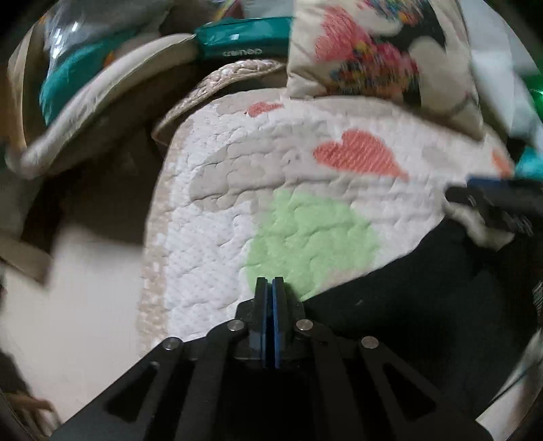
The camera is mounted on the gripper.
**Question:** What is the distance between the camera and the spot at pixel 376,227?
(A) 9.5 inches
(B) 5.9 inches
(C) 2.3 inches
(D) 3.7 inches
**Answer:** (B) 5.9 inches

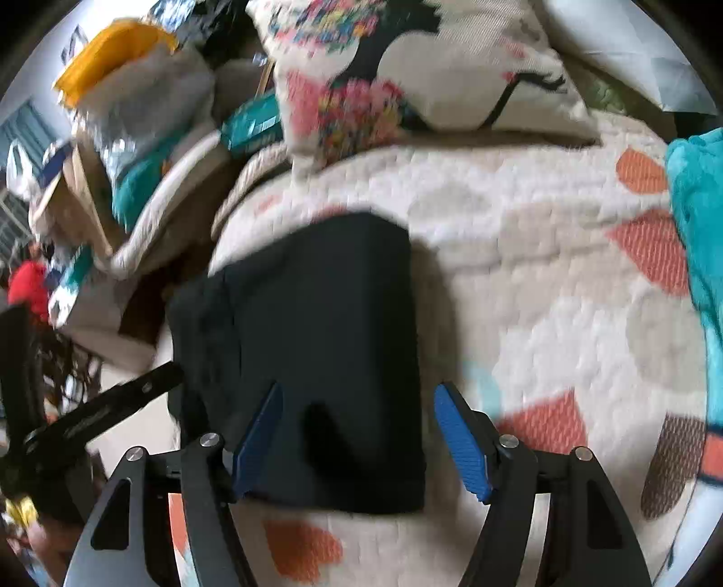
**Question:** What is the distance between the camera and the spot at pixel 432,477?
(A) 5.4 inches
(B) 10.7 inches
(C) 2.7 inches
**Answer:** (A) 5.4 inches

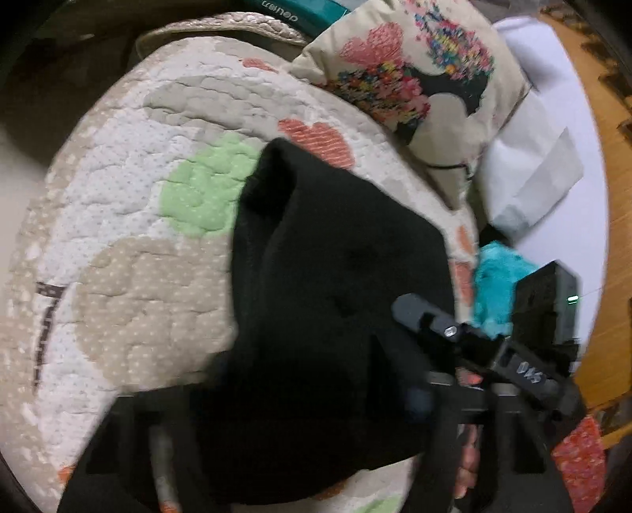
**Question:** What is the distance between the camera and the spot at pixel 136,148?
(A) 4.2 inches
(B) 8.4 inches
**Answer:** (A) 4.2 inches

